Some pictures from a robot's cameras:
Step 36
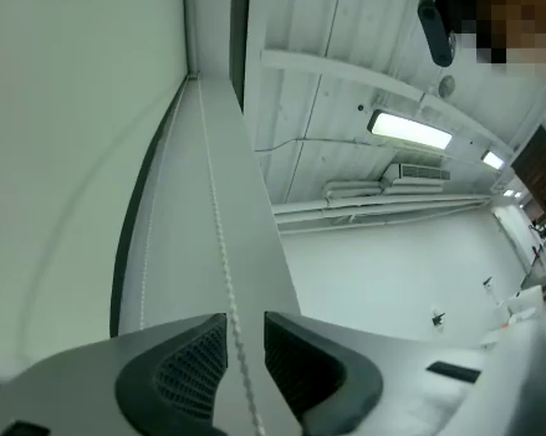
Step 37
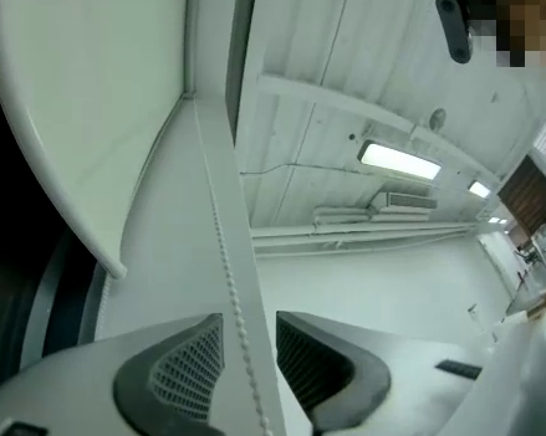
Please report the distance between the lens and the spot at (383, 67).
1.21 m
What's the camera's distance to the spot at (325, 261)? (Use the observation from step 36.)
2.34 m
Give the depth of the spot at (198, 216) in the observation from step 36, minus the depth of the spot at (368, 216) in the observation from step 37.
-2.13 m
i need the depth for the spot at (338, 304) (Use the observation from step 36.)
2.10 m
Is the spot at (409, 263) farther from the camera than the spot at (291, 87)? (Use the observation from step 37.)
Yes
